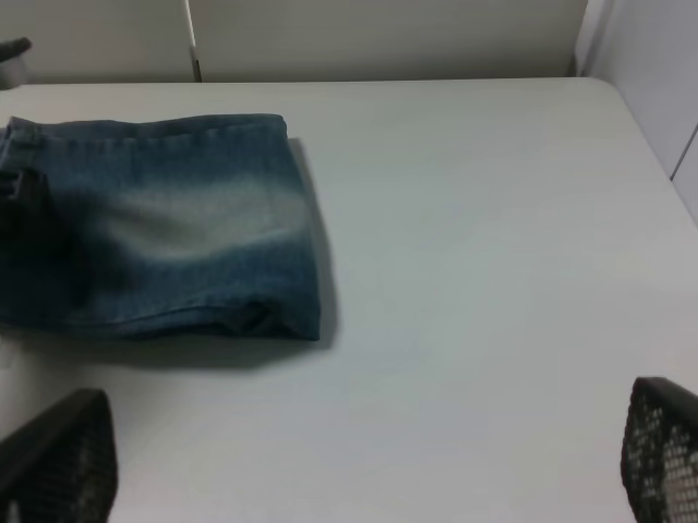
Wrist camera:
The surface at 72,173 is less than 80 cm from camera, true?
yes

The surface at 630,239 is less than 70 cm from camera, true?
yes

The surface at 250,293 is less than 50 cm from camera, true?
yes

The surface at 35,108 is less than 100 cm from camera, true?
yes

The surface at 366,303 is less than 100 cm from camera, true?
yes

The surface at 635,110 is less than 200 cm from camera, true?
yes

